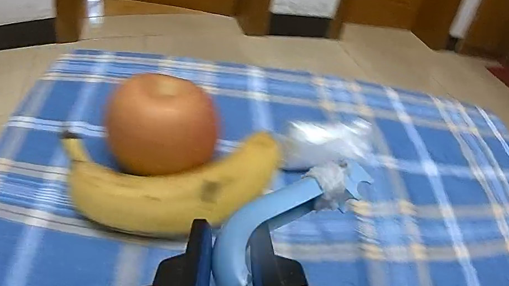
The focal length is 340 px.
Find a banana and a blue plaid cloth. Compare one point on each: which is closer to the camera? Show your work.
Banana: at (125, 202), depth ≈ 17.4 cm
Blue plaid cloth: at (455, 235), depth ≈ 21.9 cm
Depths: 17.4 < 21.9
Closer to the camera: banana
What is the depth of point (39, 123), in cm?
24.5
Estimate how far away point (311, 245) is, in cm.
20.4
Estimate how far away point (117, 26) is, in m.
1.506
